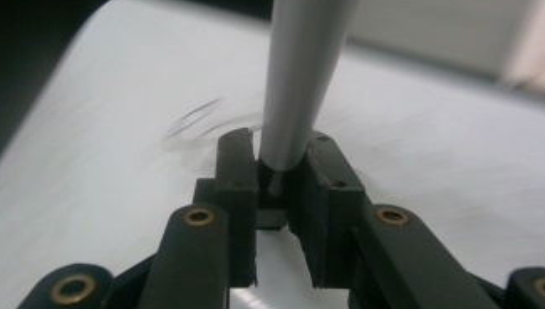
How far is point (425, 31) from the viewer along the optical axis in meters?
1.496

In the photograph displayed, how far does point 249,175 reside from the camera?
82mm

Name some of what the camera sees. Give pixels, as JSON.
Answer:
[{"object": "grey marker", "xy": [306, 47]}]

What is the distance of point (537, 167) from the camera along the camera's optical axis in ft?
0.322

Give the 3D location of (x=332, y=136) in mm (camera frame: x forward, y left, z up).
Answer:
(124, -20, 6)

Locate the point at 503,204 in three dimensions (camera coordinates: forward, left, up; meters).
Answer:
(0.098, -0.059, -0.012)

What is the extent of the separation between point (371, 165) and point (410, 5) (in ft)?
5.183

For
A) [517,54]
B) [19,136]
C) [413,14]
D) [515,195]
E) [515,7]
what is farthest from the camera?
[413,14]

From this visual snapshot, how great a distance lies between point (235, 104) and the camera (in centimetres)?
14.7

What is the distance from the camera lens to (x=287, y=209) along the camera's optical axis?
0.318 ft

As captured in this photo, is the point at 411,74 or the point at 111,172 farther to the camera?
the point at 111,172

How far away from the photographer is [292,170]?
0.300 feet

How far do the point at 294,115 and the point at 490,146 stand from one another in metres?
0.065

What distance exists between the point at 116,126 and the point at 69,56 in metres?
0.081

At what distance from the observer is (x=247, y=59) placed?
15.2 cm

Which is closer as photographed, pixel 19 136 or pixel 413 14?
pixel 19 136

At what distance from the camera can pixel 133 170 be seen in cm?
16.0

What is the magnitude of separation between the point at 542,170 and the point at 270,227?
0.070m
